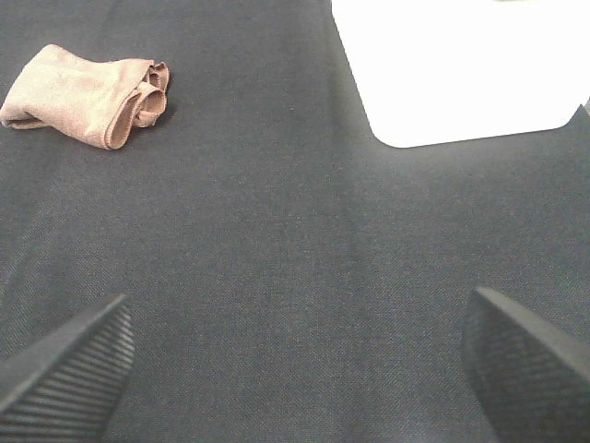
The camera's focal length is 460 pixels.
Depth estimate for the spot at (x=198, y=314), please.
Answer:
about 14.3 inches
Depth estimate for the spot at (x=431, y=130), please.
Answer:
about 17.5 inches
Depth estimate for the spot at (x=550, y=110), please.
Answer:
about 17.0 inches
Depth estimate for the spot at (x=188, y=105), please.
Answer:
about 20.2 inches
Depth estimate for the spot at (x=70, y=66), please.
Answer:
about 20.6 inches
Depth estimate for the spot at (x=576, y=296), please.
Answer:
about 13.9 inches
